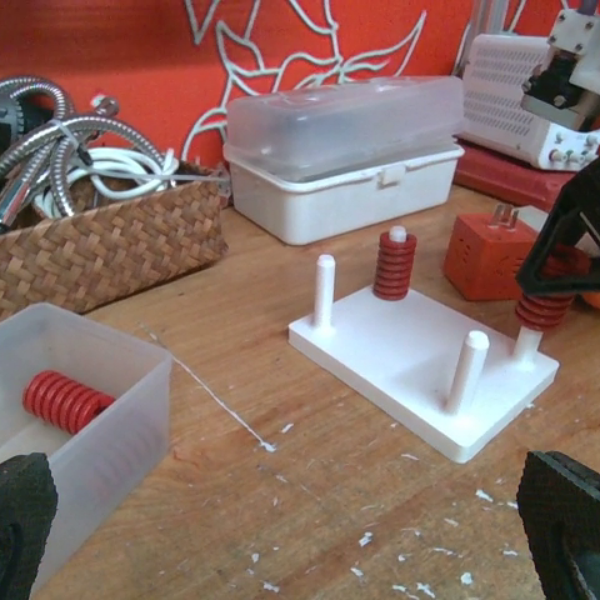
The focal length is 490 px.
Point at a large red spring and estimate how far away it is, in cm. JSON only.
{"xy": [396, 244], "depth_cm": 38.4}
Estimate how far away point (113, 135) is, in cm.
46.9
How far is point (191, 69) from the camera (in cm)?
56.2
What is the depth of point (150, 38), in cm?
52.3
